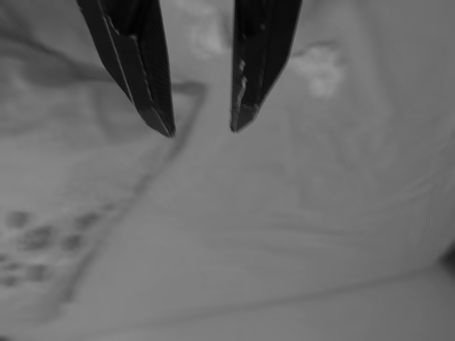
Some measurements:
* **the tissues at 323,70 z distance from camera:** 0.36 metres.
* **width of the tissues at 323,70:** 0.05 metres.
